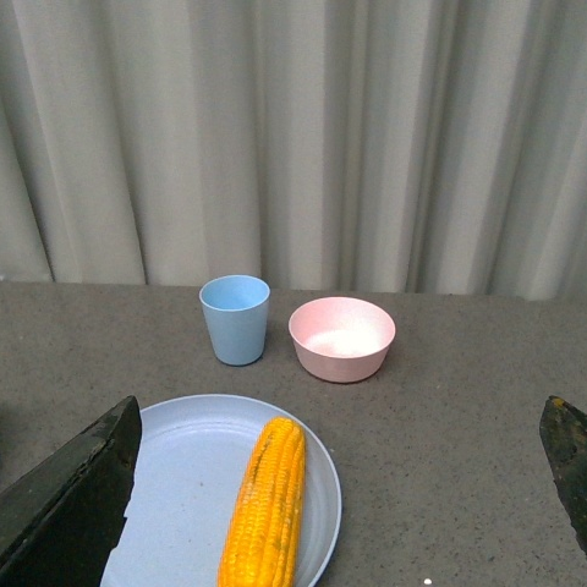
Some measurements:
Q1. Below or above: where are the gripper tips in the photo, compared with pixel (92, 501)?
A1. Above.

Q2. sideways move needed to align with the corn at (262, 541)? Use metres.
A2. Left 0.027 m.

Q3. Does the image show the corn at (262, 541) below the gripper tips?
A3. Yes.

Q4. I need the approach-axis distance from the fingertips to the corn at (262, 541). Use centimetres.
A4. About 12.0 cm.

